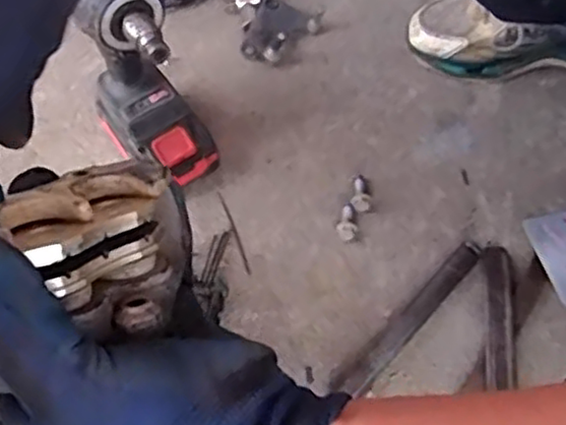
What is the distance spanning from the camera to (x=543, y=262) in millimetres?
603

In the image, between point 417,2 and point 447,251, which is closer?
point 447,251

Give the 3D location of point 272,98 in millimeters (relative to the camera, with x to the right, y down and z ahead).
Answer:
(-11, -119, 725)

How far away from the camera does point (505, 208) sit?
628mm

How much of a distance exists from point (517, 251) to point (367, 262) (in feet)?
0.434

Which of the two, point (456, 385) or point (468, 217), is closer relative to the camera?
point (456, 385)

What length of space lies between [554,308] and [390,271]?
14.0 cm

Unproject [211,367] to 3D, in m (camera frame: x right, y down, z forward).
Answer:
(-0.024, 0.053, 0.236)

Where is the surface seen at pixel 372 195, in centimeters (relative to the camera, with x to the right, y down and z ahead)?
(8.4, -1.6, 65.3)

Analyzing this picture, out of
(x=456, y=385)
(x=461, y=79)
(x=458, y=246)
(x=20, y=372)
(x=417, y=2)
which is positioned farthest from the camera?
(x=417, y=2)

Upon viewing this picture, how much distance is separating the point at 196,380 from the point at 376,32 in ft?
1.963

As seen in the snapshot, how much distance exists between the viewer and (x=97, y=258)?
0.810 ft

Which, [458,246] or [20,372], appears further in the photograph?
[458,246]

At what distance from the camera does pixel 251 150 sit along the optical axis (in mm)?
693

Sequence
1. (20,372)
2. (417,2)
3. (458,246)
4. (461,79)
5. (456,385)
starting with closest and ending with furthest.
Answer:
(20,372)
(456,385)
(458,246)
(461,79)
(417,2)

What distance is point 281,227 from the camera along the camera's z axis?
0.646 metres

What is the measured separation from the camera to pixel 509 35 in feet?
2.152

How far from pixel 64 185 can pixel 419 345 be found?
387 mm

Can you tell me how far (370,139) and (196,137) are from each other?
0.560ft

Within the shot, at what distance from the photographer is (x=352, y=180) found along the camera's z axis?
0.661 metres

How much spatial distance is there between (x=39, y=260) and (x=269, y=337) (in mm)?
385

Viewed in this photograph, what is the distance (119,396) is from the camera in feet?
0.697

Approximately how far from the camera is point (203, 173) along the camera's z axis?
2.197 feet
